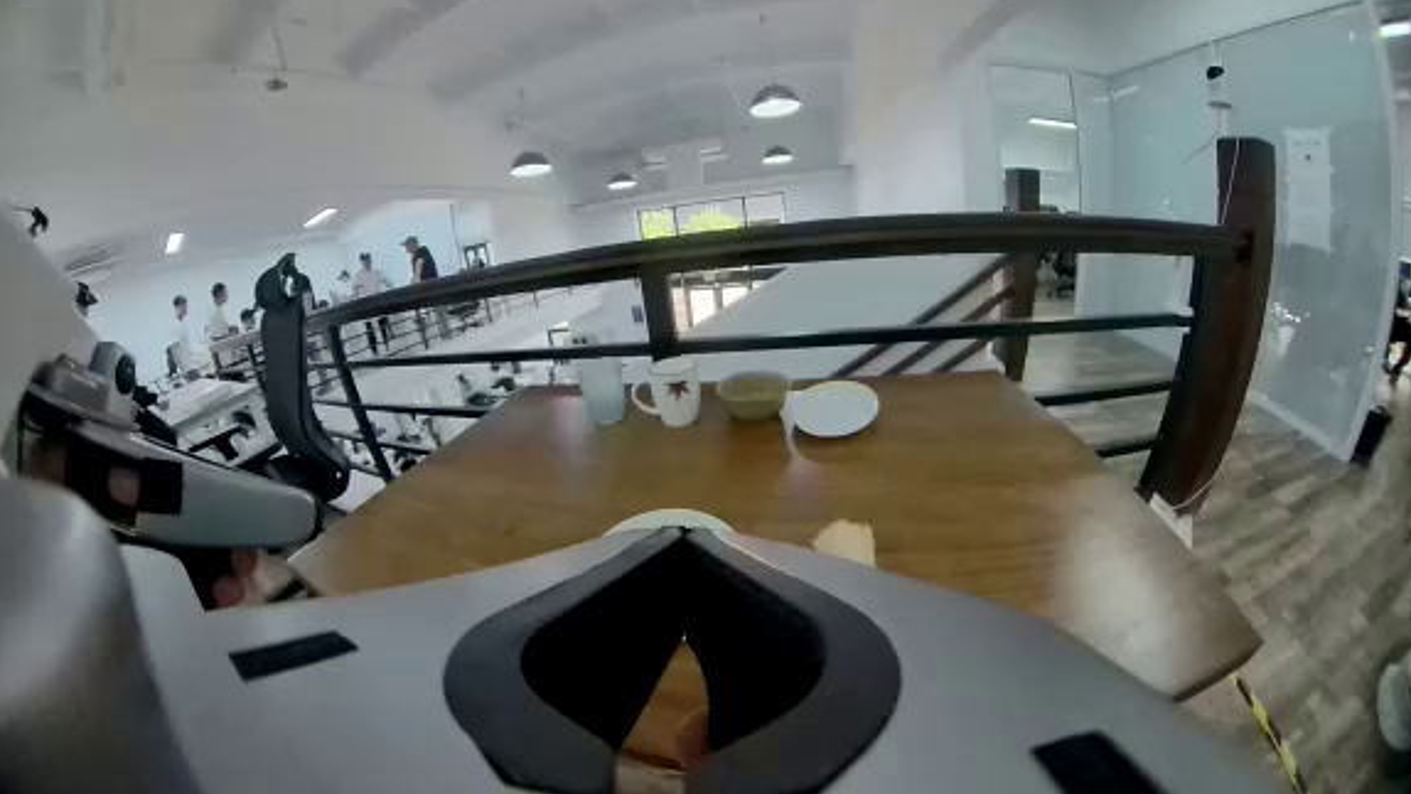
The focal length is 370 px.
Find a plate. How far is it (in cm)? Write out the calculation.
Pixel: (834, 409)
Opposite edges: (787, 409), (876, 409)
Size in pixels = 876 − 787 = 89 px
Actual size ≈ 13.3 cm
Depth = focal length × actual size / size in pixels = 370 × 13.3 / 89 = 55.3 cm
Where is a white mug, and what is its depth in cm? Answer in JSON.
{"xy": [677, 382], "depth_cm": 54.1}
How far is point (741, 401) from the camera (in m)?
0.533
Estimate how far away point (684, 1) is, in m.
2.516
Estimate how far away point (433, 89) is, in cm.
302.1
